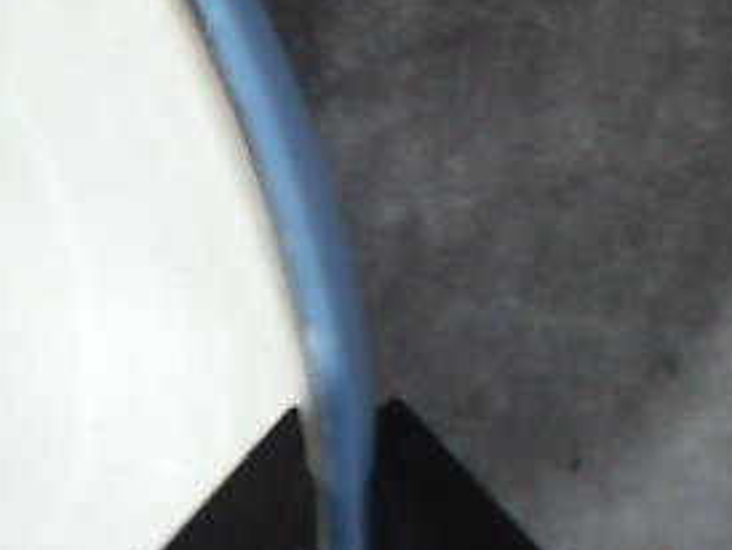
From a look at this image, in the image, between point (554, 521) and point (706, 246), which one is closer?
point (706, 246)

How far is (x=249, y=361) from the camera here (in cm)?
14.4

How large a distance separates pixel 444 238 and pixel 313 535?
0.243ft

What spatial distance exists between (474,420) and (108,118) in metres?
0.076

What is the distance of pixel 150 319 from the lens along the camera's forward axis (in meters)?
0.149

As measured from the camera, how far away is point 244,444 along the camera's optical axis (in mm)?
147

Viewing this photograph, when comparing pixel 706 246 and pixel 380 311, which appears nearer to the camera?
pixel 706 246

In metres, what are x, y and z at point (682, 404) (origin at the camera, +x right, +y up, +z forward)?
(0.044, -0.018, 0.170)

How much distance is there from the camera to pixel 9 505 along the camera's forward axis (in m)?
0.169

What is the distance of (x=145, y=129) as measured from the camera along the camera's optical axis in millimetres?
140

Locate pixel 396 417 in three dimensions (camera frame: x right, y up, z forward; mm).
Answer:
(3, -14, 119)

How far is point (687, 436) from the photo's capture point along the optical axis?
172 mm

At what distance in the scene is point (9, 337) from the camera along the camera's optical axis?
0.160 meters

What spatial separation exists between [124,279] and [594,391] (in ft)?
0.229

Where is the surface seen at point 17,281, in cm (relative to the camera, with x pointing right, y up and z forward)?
(-4.5, -0.1, 15.6)

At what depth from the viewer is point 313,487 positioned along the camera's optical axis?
10.8 cm

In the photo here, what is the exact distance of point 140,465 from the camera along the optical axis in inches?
6.18

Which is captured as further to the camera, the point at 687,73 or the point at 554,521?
the point at 554,521

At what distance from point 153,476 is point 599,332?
0.065 m

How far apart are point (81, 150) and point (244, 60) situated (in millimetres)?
46
